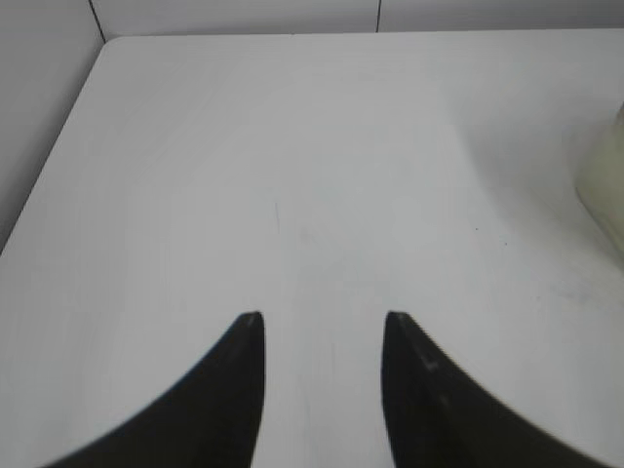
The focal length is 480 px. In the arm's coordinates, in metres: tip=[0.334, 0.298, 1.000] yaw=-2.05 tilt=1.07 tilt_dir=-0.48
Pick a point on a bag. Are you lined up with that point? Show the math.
Bag: at (604, 175)
Where the gripper would land if it went straight down: below the picture
Gap right in the picture: about 0.238 m
Gap up in the picture: about 0.239 m
Picture right, in the arm's axes = (cos(yaw), sin(yaw)) = (cos(-2.05), sin(-2.05)) = (-0.461, -0.887)
Picture up, in the arm's axes = (-sin(yaw), cos(yaw)) = (0.887, -0.461)
Move = gap right * picture right + gap up * picture up = 0.238 * (-0.461, -0.887) + 0.239 * (0.887, -0.461) = (0.102, -0.321) m
Target = tip + move = (0.334, 0.298) + (0.102, -0.321) = (0.436, -0.023) m
Length of the move = sqrt(0.102^2 + (-0.321)^2) = 0.337 m
Lined up (within 0.02 m)? 0.337 >= 0.02, so no
